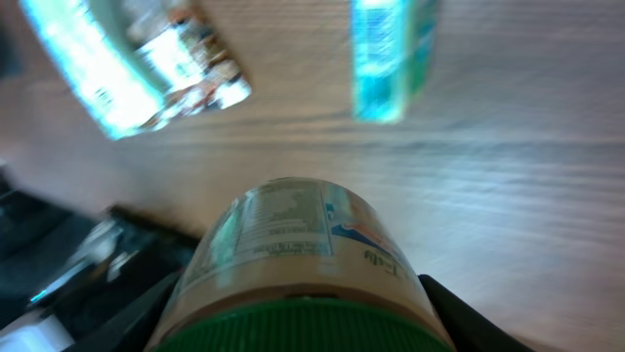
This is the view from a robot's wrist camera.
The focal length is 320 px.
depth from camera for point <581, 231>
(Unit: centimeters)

around 19.3 cm

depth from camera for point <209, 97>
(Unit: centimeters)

around 25.6 cm

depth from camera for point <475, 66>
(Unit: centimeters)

around 17.5 cm

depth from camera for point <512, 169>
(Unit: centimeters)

around 19.4 cm

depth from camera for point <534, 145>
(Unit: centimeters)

around 18.1 cm

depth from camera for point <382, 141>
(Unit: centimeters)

around 22.6 cm

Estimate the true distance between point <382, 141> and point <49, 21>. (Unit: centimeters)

around 26.2 cm

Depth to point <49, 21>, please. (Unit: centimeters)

around 23.4 cm

